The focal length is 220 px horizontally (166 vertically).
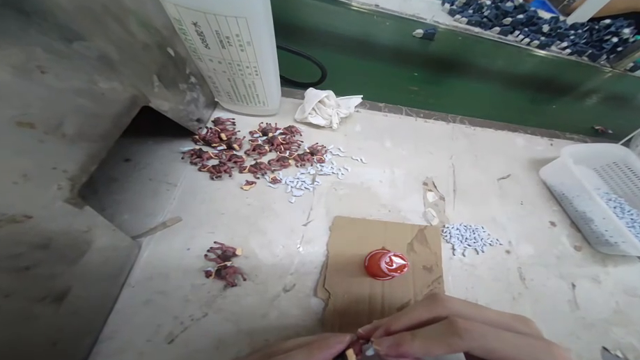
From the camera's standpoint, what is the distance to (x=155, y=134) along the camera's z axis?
273mm

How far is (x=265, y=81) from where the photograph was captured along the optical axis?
0.252m

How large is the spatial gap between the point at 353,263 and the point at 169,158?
0.791ft

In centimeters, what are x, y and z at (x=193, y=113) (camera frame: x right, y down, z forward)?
(-12.8, -8.9, 26.0)

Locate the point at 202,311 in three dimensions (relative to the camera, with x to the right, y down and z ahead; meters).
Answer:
(-0.096, 0.143, 0.179)

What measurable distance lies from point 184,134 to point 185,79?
0.240 ft

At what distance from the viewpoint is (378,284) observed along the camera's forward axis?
192 mm

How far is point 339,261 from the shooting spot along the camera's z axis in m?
0.205

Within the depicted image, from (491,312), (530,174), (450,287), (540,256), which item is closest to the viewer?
(491,312)

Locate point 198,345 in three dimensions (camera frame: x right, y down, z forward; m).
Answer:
(-0.094, 0.170, 0.165)

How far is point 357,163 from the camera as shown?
0.278m

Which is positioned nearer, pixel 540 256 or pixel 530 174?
pixel 540 256

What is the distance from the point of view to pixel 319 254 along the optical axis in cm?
21.0

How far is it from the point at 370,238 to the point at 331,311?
95 mm

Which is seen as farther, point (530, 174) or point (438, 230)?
point (530, 174)

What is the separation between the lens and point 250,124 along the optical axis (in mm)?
290

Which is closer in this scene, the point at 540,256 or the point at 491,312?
the point at 491,312

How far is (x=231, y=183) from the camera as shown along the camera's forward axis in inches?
9.73

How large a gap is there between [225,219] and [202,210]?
24 mm

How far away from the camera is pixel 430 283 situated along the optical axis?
19.2 cm

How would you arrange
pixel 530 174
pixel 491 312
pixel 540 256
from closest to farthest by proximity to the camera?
pixel 491 312 < pixel 540 256 < pixel 530 174

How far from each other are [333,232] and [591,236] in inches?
14.02

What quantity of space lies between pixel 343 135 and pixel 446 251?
23.3 cm
